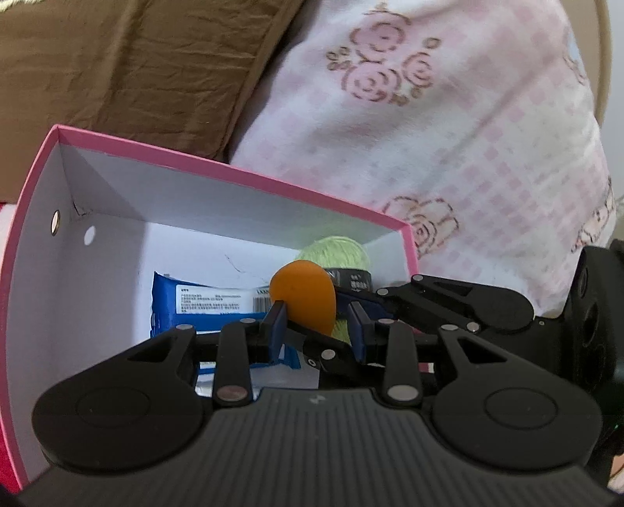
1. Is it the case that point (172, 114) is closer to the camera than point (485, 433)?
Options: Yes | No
No
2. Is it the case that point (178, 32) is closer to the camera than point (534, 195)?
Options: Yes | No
Yes
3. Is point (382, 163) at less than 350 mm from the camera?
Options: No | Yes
Yes
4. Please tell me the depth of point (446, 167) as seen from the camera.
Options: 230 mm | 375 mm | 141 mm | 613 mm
230 mm
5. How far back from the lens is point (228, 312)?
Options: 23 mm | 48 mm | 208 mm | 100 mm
208 mm
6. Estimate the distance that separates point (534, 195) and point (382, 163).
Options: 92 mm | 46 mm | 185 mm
185 mm
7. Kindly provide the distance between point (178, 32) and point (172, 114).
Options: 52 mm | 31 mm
52 mm
